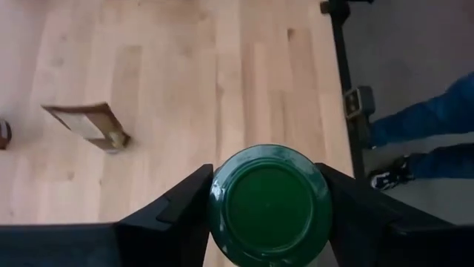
Prompt: How far must the fingertips go to be at the green-lidded jar at (270, 204)? Reply in plain English.
Response: The fingertips are 29 mm from the green-lidded jar at (270, 204).

